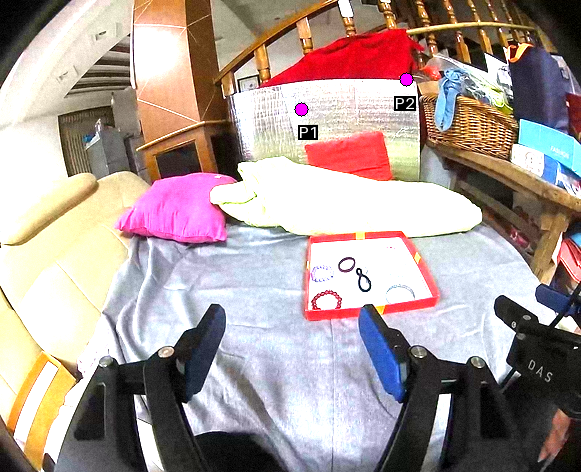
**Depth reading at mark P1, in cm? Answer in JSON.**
{"value_cm": 96.6}

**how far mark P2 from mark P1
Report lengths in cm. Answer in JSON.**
{"value_cm": 57.6}

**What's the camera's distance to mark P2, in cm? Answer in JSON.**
{"value_cm": 74.0}

